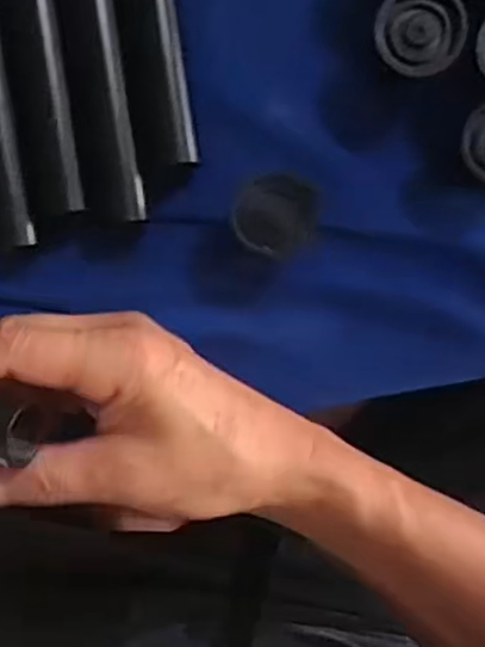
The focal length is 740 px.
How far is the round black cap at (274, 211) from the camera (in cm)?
31.7
